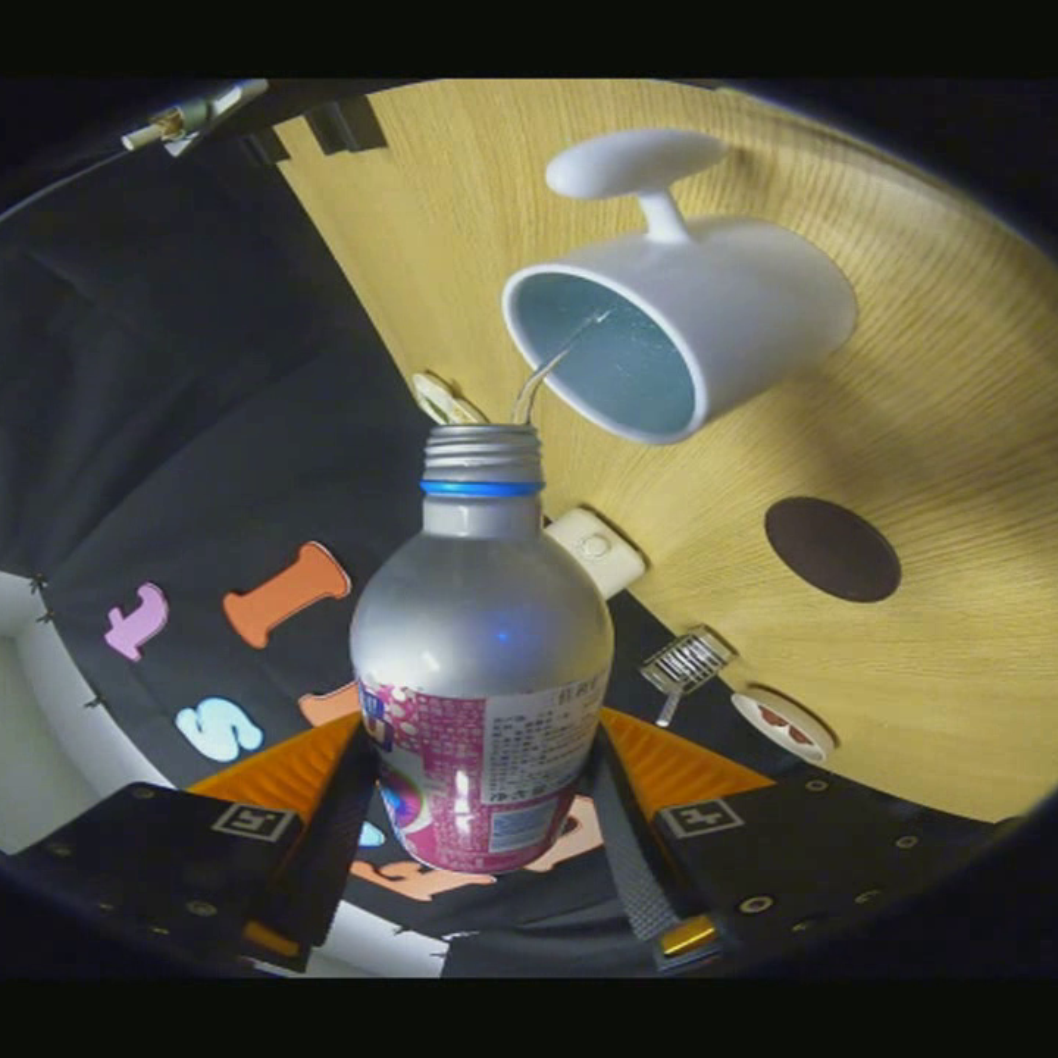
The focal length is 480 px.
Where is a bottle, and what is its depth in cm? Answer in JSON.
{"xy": [482, 641], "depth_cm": 9.7}
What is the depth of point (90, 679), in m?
0.74
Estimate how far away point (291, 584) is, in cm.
72.1
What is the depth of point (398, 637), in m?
0.10
